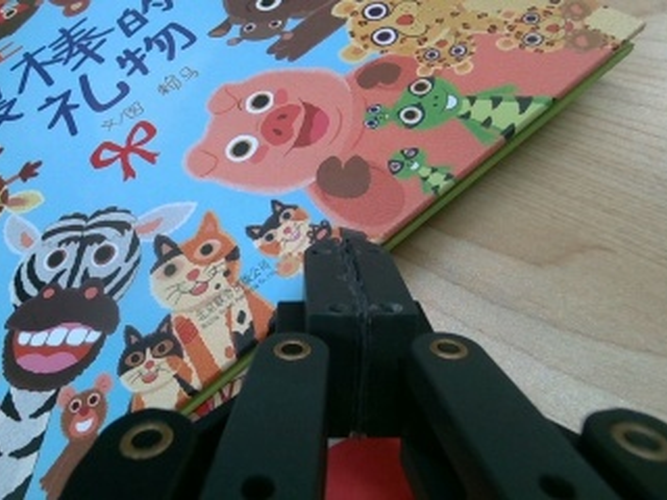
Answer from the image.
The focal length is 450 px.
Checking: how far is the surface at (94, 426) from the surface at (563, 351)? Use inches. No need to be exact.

I get 4 inches.

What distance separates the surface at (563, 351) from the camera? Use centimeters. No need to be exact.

Its depth is about 11 centimeters.

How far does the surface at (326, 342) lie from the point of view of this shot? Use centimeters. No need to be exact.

Roughly 8 centimeters.

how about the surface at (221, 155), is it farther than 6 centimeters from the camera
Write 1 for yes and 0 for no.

1

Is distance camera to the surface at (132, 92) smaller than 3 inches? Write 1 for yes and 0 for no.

0

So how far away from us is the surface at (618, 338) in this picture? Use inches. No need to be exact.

The surface at (618, 338) sits about 4 inches away.

